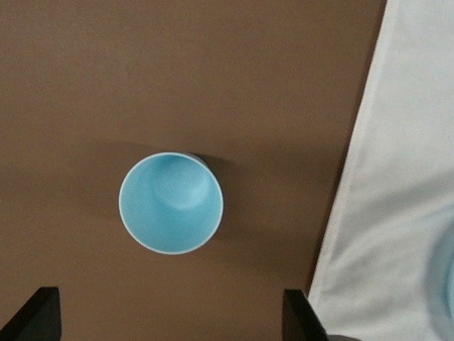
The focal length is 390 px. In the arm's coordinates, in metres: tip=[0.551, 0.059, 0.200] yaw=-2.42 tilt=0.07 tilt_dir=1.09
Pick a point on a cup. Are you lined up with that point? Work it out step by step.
Cup: at (170, 200)
Spot straight below the gripper: (197, 211)
Gap right in the image ≈ -0.027 m
Gap up in the image ≈ 0.008 m
Image right, in the arm's axes = (cos(yaw), sin(yaw)) = (cos(-2.42), sin(-2.42)) = (-0.751, -0.661)
Image up, in the arm's axes = (-sin(yaw), cos(yaw)) = (0.661, -0.751)
Move = gap right × image right + gap up × image up = -0.027 × (-0.751, -0.661) + 0.008 × (0.661, -0.751) = (0.026, 0.012) m
Goal = tip + move = (0.551, 0.059) + (0.026, 0.012) = (0.577, 0.071) m
Length of the move = √(0.026² + 0.012²) = 0.029 m
Lined up (within 0.02 m)? 0.029 ≥ 0.02, so no
